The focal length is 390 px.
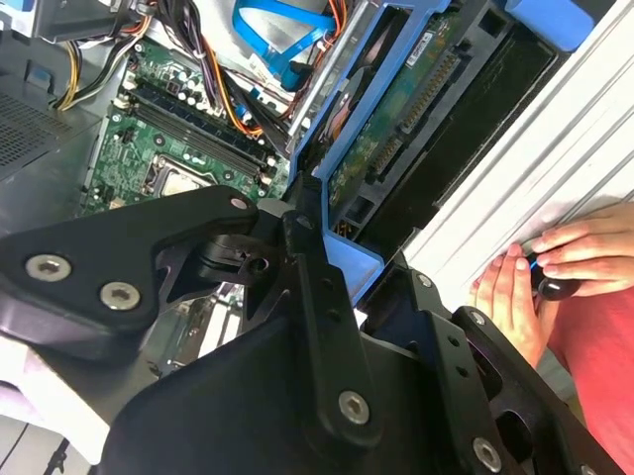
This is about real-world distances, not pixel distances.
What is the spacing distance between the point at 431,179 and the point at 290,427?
0.080 meters

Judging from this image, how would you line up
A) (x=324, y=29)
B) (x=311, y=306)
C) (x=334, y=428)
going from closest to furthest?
1. (x=334, y=428)
2. (x=311, y=306)
3. (x=324, y=29)

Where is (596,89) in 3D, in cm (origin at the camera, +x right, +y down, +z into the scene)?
(27.2, -14.1, 37.5)

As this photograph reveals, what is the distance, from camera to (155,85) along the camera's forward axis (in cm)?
36.2

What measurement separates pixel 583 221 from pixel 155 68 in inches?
18.15

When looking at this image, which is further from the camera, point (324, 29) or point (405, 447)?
point (324, 29)

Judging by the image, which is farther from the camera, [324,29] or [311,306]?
[324,29]

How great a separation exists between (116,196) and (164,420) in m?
0.422

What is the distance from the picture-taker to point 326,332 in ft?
0.257

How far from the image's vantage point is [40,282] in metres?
0.063

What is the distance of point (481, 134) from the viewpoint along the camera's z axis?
0.106 metres

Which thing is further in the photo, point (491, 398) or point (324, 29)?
point (324, 29)

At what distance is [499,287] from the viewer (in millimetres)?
463

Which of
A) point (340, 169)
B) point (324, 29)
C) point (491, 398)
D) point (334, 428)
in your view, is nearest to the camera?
point (334, 428)

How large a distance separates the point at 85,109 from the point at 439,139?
39.2 centimetres

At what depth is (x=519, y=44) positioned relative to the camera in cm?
9.6

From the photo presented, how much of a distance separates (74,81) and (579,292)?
559 millimetres

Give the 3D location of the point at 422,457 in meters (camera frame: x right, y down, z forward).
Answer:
(0.019, 0.041, 0.071)

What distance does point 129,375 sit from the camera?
0.068 m

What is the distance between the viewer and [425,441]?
74mm

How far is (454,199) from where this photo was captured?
0.441 m

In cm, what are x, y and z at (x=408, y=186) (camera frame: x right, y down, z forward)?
(2.8, -1.5, 11.9)
